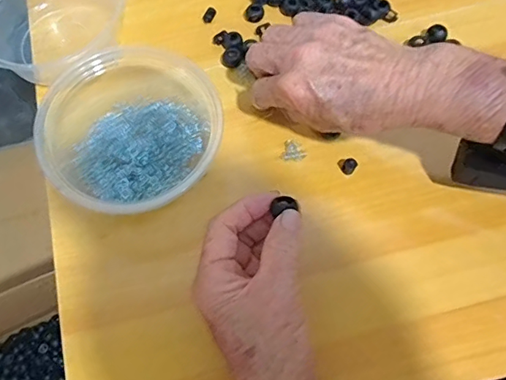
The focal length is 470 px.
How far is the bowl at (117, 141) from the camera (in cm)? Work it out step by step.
Endpoints: (33, 130), (223, 130)
Real size ≈ 15.0 cm
Size in pixels = 223 − 33 = 190 px
Depth = focal length × real size / size in pixels = 470 × 15.0 / 190 = 37.1 cm
